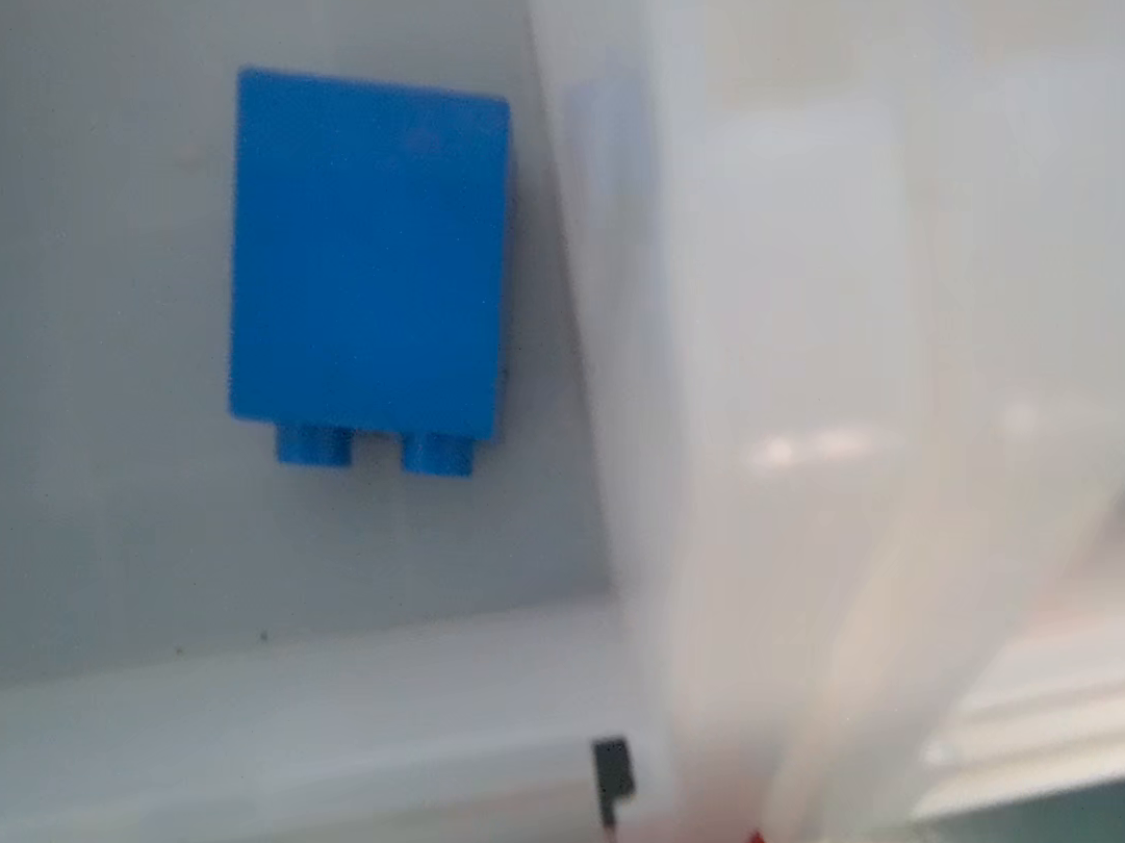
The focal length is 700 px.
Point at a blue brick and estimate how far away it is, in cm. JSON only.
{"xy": [372, 168], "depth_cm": 8.5}
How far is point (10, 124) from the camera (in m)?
0.094
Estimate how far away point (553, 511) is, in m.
0.104
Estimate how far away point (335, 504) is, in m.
0.102
